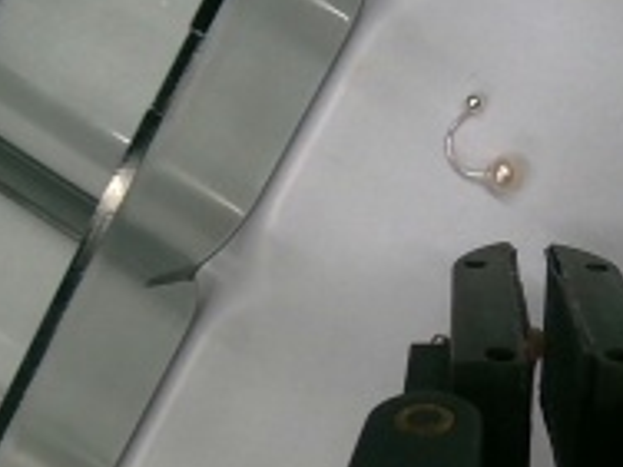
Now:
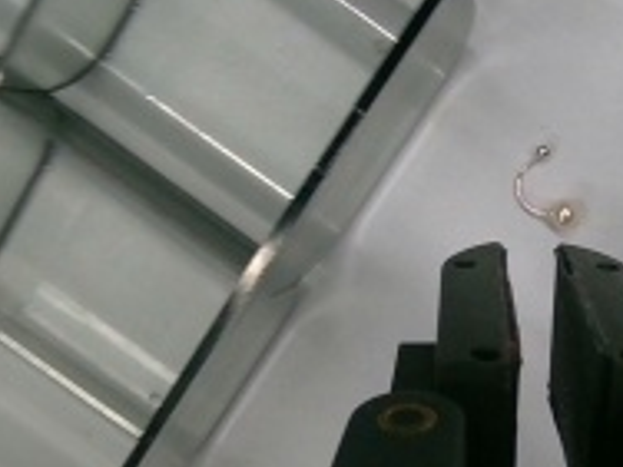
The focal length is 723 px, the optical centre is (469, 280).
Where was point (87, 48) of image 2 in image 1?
out of view
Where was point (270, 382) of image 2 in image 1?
[185, 396]
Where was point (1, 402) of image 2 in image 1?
out of view
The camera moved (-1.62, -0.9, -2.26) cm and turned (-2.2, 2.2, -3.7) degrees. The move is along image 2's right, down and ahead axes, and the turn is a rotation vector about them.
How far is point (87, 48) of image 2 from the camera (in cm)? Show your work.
In image 1: out of view, so can't triangulate
Depth by eye: about 14.6 cm
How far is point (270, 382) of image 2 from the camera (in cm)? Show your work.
In image 1: (185, 396)
Lens distortion: small
Corrected for the turn = (185, 396) rotated by (2.2, -2.2, 3.7) degrees = (148, 350)
Shift in x = 148 - 270 = -122 px
Pixels from centre = 148 - 469 = -321 px
Depth = (focal length * move right - pixels from centre * move ahead) / shift = (723 * (-1.62) - (-321) * (-2.26)) / (-122) = (-1171.26 - 725.46) / (-122) = -1896.72 / (-122) = 15.5 cm
